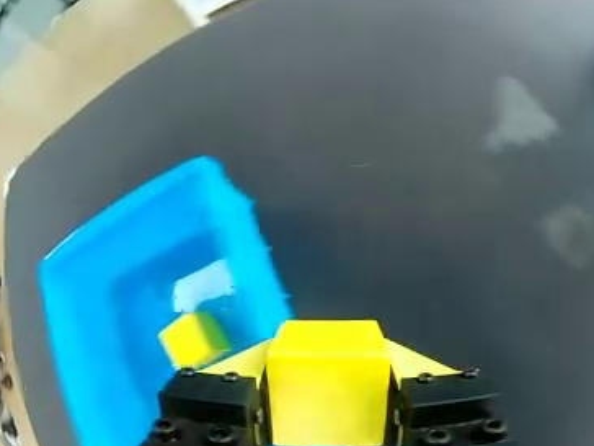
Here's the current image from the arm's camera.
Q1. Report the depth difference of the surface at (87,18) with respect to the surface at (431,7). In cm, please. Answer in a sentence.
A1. Subtracting the depth of the surface at (431,7) from that of the surface at (87,18) gives 159.0 cm.

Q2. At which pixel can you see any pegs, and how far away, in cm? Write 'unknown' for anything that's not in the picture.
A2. unknown

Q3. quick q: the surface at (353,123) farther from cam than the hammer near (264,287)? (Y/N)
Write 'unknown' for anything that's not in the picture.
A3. unknown

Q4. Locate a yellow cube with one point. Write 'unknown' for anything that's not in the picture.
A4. (328,370)

